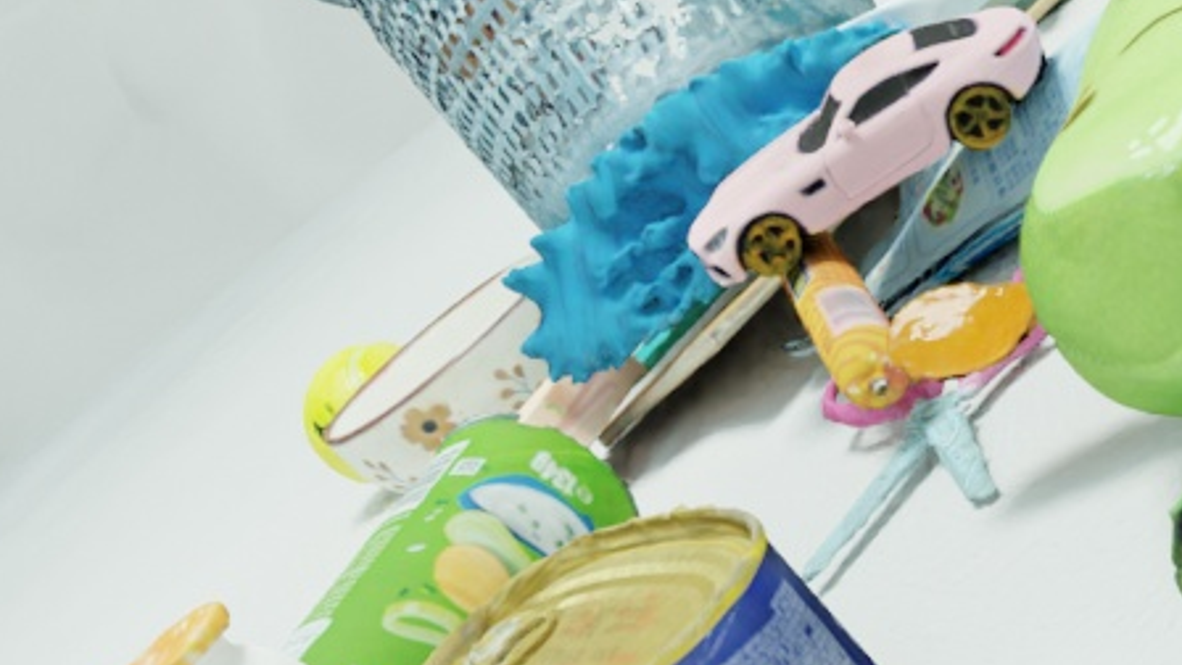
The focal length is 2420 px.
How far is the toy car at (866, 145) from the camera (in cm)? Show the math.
Endpoints: (687, 246), (1037, 30)
Actual span ≈ 12.1 cm
Apparent span = √((1037 - 687)² + (246 - 30)²) = 411 px
Distance = focal length · actual span / apparent span = 2420 · 12.1 / 411 = 71.2 cm
